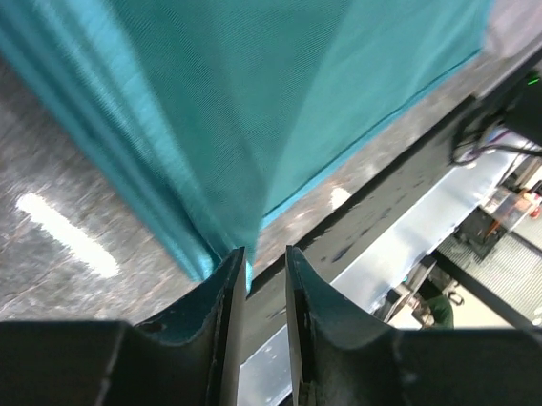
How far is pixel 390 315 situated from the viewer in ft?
2.793

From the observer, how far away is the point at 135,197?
0.437 feet

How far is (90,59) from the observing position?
3.69 inches

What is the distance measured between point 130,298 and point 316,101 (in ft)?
0.412

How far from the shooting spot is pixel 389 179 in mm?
323

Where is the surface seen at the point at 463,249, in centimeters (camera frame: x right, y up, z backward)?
(201.7, -48.7, -390.6)

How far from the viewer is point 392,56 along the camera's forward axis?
0.641ft

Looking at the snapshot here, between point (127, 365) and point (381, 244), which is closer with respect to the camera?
point (127, 365)

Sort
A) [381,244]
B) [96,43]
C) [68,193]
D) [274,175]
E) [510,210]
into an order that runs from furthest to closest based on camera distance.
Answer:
[510,210] → [381,244] → [274,175] → [68,193] → [96,43]

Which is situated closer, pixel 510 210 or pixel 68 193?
pixel 68 193

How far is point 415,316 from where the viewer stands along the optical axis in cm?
99.8

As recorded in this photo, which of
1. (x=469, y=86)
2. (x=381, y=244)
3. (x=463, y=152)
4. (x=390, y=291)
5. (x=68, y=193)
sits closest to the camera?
(x=68, y=193)

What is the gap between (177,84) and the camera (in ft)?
0.382

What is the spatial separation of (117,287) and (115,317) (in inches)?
0.91

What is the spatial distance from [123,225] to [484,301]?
4220 mm

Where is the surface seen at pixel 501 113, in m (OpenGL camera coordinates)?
(0.243, 0.094, -0.393)

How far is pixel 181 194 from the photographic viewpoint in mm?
148

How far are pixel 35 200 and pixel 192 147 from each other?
0.053 m

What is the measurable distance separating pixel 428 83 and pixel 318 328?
0.223m

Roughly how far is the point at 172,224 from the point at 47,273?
1.89 inches

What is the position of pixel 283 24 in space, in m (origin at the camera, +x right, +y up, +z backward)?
(0.004, 0.062, -0.131)

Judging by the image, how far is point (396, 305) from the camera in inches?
32.55

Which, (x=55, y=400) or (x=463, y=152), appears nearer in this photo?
(x=55, y=400)
